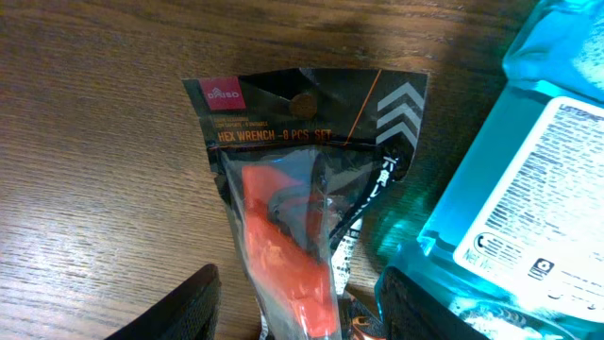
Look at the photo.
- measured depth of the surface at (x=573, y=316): 94 mm
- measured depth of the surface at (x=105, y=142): 129 mm
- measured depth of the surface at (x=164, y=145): 127 mm
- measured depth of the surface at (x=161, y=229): 139 mm
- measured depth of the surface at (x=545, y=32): 85 mm
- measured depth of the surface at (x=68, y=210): 140 mm
